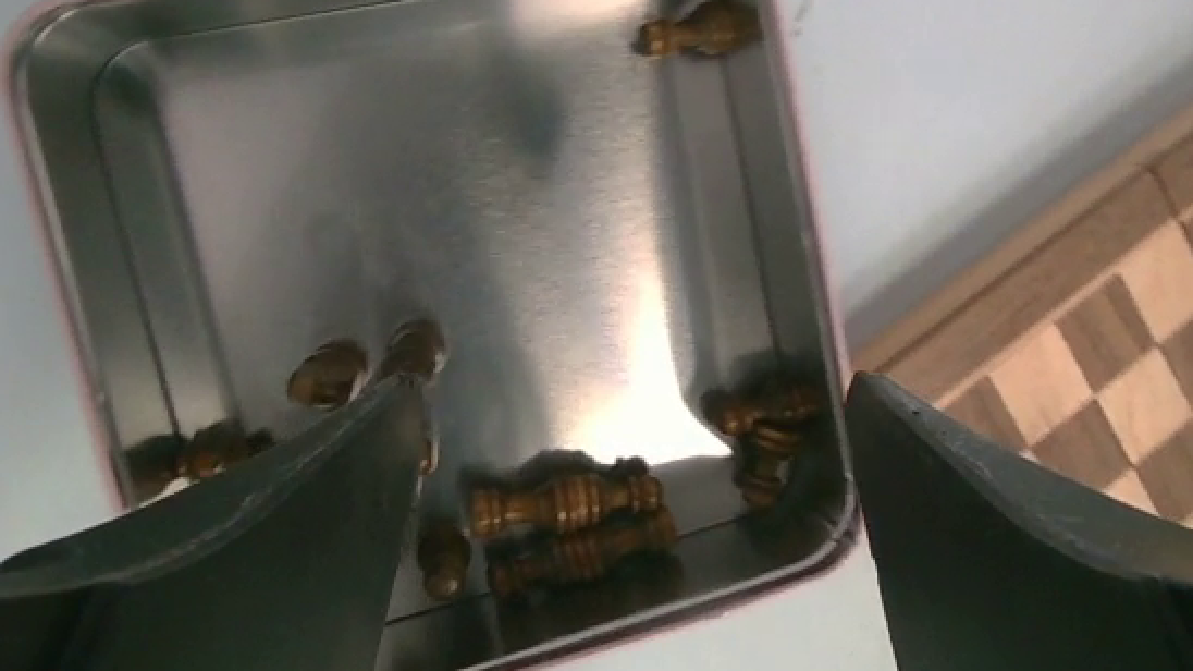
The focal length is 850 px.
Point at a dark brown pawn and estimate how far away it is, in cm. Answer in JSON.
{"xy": [584, 556], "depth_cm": 25.1}
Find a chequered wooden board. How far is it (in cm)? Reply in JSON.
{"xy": [1170, 386], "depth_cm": 29.0}
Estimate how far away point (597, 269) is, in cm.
26.3
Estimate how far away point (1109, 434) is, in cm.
28.6
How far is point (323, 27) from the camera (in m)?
0.24
